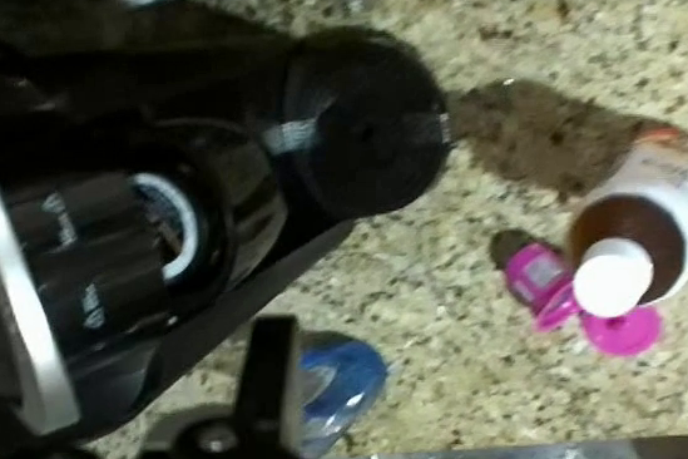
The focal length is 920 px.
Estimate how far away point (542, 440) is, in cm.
72.1
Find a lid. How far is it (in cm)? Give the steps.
Location: (612, 276)
Edges: (594, 315), (631, 241)
Apparent size = √((631 - 594)² + (315 - 241)²) = 83 px
Actual size ≈ 3.9 cm
Depth = focal length × actual size / apparent size = 920 × 3.9 / 83 = 43.2 cm
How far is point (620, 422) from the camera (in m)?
0.690
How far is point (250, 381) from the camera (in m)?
0.134
